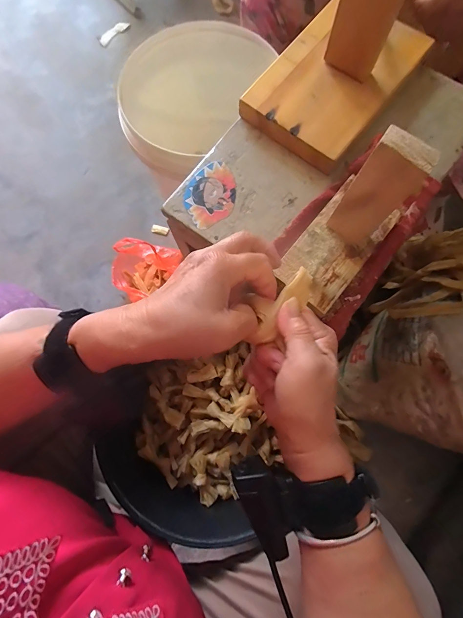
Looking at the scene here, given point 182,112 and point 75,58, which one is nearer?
point 182,112

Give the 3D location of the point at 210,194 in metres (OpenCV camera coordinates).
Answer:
(-0.025, -0.132, 0.358)

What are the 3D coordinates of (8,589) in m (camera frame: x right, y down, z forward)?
(-0.119, 0.150, 0.165)

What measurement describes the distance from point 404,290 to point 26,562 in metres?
0.636

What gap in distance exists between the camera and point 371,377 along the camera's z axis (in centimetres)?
56.8

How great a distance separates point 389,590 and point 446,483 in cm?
51.0

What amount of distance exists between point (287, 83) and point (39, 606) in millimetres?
496

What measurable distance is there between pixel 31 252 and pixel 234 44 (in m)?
0.654

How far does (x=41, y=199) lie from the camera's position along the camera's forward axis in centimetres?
81.1

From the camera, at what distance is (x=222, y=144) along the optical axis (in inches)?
14.60

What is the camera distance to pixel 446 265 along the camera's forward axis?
0.514 m

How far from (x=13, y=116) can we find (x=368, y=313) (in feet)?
3.549

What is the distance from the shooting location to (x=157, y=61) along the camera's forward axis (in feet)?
1.804

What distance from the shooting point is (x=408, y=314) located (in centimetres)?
52.9

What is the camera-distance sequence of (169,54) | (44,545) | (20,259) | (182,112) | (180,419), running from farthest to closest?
(20,259) → (182,112) → (169,54) → (180,419) → (44,545)

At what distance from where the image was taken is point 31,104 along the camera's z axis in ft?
2.902

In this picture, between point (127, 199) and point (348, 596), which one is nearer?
point (348, 596)

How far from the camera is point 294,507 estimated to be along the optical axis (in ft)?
0.756

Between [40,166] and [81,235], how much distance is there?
0.253 m

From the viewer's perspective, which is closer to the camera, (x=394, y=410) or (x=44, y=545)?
(x=44, y=545)

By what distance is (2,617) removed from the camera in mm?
157

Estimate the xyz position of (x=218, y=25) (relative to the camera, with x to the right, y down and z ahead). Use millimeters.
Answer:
(-23, -500, 546)

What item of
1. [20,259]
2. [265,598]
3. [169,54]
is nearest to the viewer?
[265,598]
